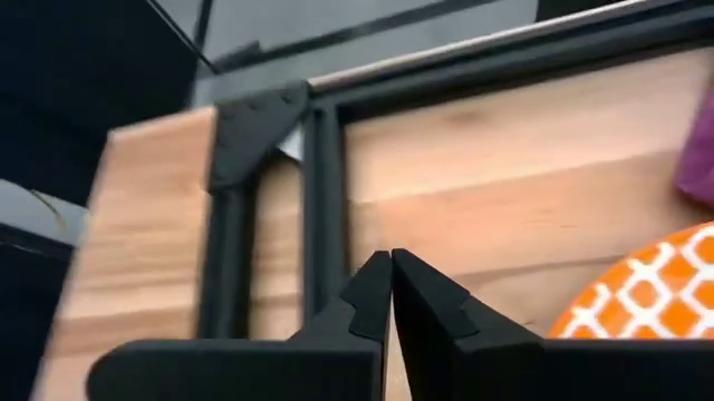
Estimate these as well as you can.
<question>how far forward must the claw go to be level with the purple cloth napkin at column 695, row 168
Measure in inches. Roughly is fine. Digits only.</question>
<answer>2</answer>
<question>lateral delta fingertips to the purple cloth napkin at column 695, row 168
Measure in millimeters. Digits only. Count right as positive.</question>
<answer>136</answer>
